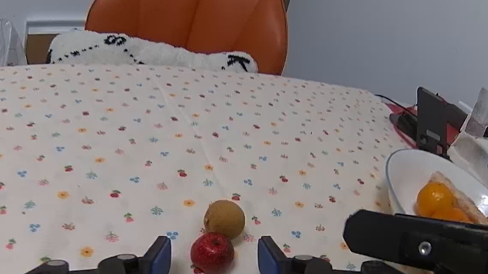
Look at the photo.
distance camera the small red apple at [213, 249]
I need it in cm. 17.3
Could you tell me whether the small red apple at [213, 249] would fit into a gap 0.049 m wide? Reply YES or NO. YES
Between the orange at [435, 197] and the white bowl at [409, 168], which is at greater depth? white bowl
